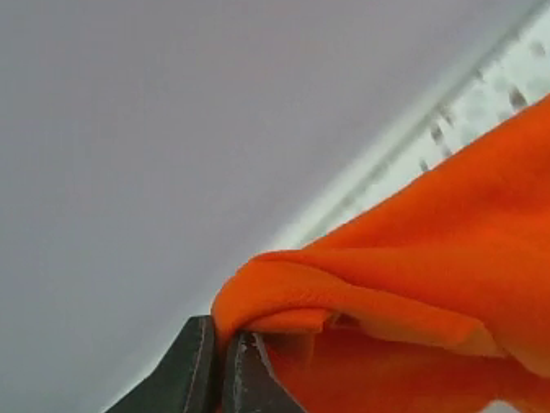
Relative to the camera, is point (x=186, y=366) farther off than point (x=523, y=26)? Return a boolean.
=> False
What's the length of the vector from point (x=116, y=309) to point (x=13, y=324)?
=> The distance is about 7.8 cm.
What's the depth of point (x=260, y=382) in this frame?
=> Maybe 10.2 cm.
Can you tell how far point (x=116, y=309) is from the camera?
=> Depth: 45.4 cm.
